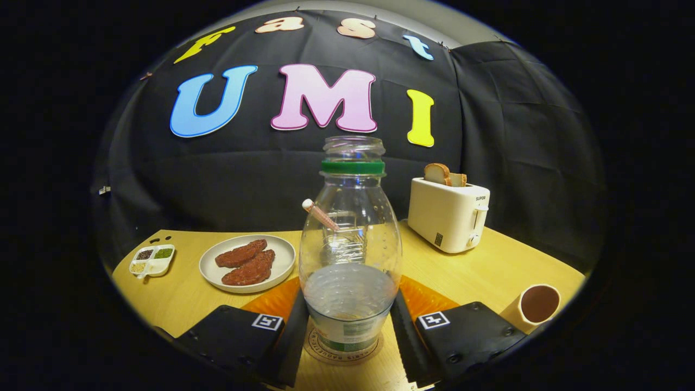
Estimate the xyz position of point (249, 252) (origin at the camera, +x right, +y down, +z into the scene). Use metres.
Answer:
(-0.210, 0.115, 0.306)

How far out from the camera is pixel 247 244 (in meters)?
0.342

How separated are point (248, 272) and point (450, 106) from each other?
3.693 feet

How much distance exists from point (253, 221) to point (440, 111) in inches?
37.55

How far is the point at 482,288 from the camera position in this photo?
207mm

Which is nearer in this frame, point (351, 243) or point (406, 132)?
point (351, 243)

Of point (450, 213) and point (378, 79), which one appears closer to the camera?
point (450, 213)

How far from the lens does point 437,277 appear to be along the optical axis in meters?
0.264

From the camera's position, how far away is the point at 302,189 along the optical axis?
0.502m

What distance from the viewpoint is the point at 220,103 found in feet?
1.084

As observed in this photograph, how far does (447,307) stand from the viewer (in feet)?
0.256

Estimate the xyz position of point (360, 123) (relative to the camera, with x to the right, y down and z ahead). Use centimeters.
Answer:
(2.5, -30.2, 53.3)

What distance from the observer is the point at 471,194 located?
0.992 ft

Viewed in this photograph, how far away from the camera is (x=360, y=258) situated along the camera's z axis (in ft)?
0.271

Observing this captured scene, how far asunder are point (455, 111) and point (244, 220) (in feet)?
3.729

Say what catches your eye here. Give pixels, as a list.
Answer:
- coaster (342, 358)

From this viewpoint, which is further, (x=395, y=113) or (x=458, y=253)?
(x=395, y=113)

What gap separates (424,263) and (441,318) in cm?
27.8
